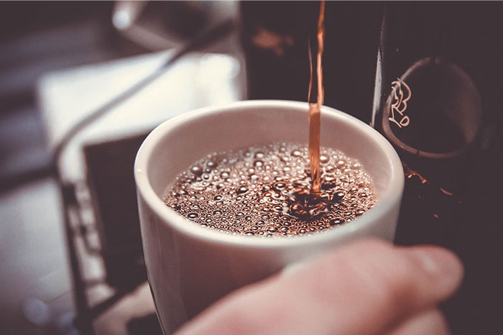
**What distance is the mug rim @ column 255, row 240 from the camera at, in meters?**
~0.233 meters

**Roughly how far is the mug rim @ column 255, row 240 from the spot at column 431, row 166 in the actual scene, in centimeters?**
~6.7 centimeters

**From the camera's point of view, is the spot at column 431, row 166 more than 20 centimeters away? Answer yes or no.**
yes

